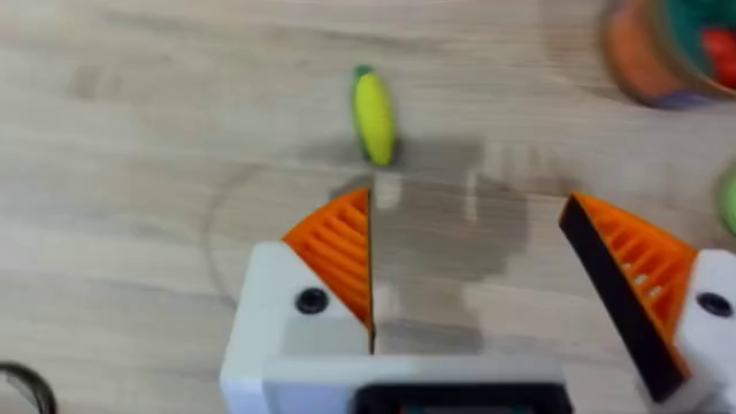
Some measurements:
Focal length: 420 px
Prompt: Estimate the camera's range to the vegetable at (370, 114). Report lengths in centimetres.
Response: 38.7 cm

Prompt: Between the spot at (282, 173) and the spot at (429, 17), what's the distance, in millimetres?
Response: 223 mm

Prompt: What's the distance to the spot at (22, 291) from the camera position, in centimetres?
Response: 42.3 cm

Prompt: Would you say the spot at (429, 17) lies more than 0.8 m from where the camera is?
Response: No

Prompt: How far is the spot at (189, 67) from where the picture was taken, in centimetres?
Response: 44.2 cm

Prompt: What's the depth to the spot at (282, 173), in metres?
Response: 0.425 m

